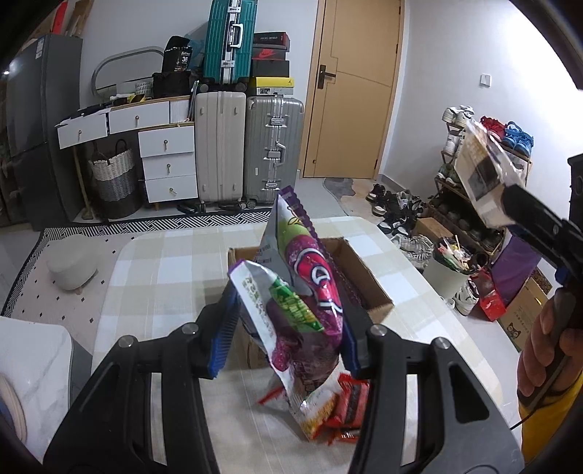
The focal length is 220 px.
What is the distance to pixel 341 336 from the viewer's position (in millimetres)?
85

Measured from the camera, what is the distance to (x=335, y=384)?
28.2cm

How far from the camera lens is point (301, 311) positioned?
88mm

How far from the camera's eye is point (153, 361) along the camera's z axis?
0.06 metres

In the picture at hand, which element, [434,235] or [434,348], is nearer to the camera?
[434,348]

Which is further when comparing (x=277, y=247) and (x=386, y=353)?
(x=277, y=247)

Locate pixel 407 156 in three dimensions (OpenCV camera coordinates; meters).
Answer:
(1.808, -1.101, 2.880)

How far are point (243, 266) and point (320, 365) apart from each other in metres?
0.06

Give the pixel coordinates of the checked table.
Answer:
(164, 269)

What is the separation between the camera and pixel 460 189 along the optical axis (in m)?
1.74

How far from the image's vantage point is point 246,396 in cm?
28.5

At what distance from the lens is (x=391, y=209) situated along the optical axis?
2.41m

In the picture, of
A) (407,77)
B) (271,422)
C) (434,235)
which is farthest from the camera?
(407,77)

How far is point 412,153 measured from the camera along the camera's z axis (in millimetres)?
2777

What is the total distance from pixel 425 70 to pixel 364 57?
911 mm

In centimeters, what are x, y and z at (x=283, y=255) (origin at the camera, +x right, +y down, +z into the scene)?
(-0.2, 1.3, 11.2)

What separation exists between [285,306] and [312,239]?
0.04 metres
